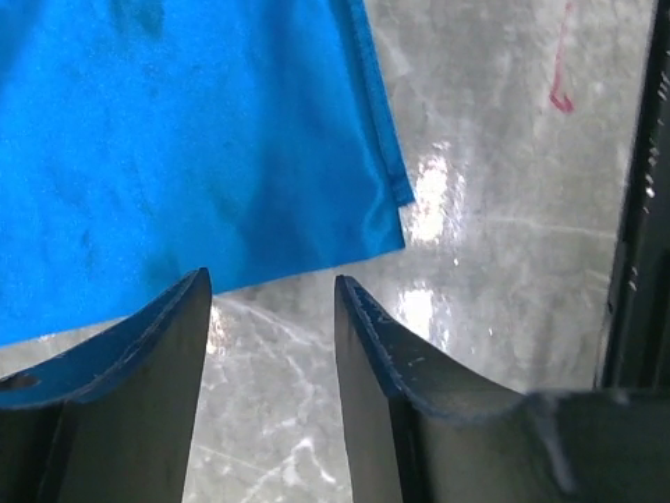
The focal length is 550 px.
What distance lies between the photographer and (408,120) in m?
0.21

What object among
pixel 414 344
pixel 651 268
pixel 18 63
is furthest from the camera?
pixel 651 268

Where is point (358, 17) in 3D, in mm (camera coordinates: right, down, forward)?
(9, -87, 200)

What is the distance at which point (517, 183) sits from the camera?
0.22m

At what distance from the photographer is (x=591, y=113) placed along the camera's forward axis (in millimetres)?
216

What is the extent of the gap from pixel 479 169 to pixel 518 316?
6.3cm

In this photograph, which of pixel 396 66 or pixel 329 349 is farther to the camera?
pixel 329 349

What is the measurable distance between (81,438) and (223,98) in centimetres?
16.3

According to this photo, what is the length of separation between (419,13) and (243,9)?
2.63 inches

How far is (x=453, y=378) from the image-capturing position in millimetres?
83

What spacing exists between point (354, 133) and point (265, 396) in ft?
0.38

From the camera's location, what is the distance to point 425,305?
0.23 m

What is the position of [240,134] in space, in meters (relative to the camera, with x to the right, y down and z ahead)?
(-0.037, -0.045, 0.207)

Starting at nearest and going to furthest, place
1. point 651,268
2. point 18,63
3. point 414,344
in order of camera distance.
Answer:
point 414,344, point 18,63, point 651,268

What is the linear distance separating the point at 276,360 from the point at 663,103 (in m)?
0.18

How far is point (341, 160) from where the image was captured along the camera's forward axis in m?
0.21

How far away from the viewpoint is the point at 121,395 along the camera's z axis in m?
0.08

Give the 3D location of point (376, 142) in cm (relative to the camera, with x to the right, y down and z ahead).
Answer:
(1.6, -4.2, 21.0)

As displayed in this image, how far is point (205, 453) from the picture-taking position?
238 mm

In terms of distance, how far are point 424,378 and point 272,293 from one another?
5.76 inches

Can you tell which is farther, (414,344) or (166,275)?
(166,275)

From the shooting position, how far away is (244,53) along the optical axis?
0.659 ft
